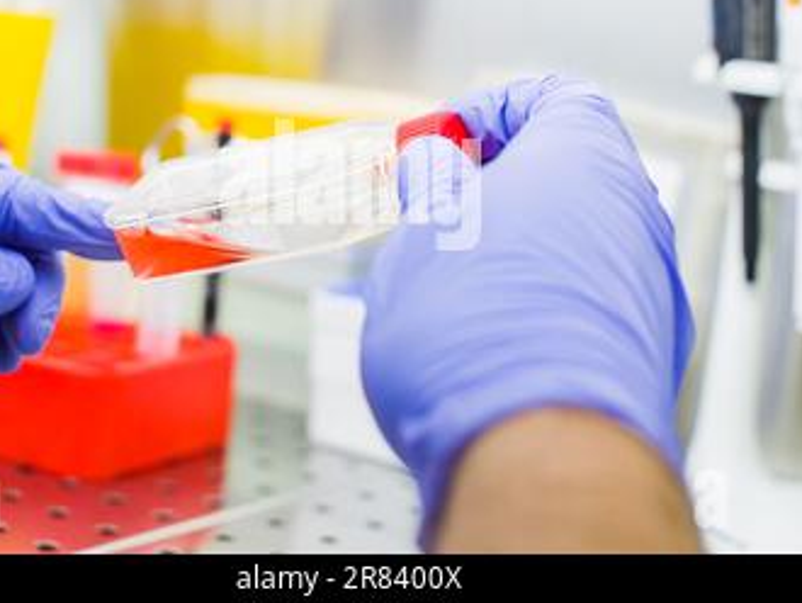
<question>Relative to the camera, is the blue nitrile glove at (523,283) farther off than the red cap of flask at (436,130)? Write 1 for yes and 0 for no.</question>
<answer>0</answer>
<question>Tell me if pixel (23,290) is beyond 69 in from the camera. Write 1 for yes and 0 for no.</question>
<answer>0</answer>
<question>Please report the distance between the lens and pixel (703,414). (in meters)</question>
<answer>~0.952 m</answer>
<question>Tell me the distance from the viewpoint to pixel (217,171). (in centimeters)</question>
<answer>~72.7 cm</answer>
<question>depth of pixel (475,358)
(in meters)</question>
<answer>~0.556 m</answer>
